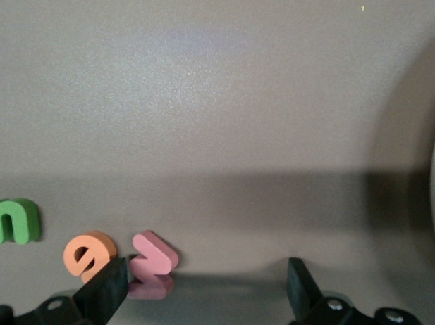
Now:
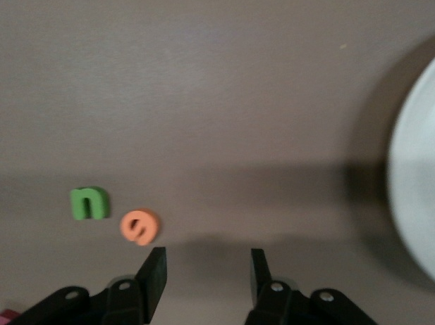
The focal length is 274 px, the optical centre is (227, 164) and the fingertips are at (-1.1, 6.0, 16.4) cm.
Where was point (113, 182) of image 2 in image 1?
[48, 194]
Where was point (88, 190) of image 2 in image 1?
[10, 204]
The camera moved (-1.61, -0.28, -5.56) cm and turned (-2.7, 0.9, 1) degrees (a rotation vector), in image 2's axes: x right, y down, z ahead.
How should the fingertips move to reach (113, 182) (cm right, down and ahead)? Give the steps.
Match in image 1: (48, 194)
Lens distortion: small
Without the rotation = (48, 194) rotated by (2.7, -0.9, -1) degrees = (43, 184)
Disparity in x = 43 - 113 = -70 px
Pixels from centre = 43 - 227 = -184 px
Depth = (focal length * move right - pixels from centre * move ahead) / disparity = (274 * (-1.61) - (-184) * (-5.56)) / (-70) = (-441.14 - 1023.04) / (-70) = -1464.18 / (-70) = 20.9 cm
Right of the camera = (x - centre x) * depth / focal length = (113 - 227) * 20.9 / 274 = -8.7 cm
Down from the camera = (y - centre y) * depth / focal length = (182 - 164) * 20.9 / 274 = 1.4 cm
Offset = (right, down, depth) - fingertips = (-8.7, 1.4, 20.9) - (-1.1, 6.0, 16.4) = (-7.6, -4.6, 4.5) cm
If I closed now, would that point be between the fingertips? no
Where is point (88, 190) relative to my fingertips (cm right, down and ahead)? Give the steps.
Match in image 1: (10, 204)
Lens distortion: small
Without the rotation = (10, 204) rotated by (2.7, -0.9, -1) degrees = (5, 195)
Disparity in x = 5 - 88 = -83 px
Pixels from centre = 5 - 227 = -222 px
Depth = (focal length * move right - pixels from centre * move ahead) / disparity = (274 * (-1.61) - (-222) * (-5.56)) / (-83) = (-441.14 - 1234.32) / (-83) = -1675.46 / (-83) = 20.2 cm
Right of the camera = (x - centre x) * depth / focal length = (88 - 227) * 20.2 / 274 = -10.2 cm
Down from the camera = (y - centre y) * depth / focal length = (190 - 164) * 20.2 / 274 = 1.9 cm
Offset = (right, down, depth) - fingertips = (-10.2, 1.9, 20.2) - (-1.1, 6.0, 16.4) = (-9.1, -4.1, 3.8) cm
If I closed now, would that point be between the fingertips? no
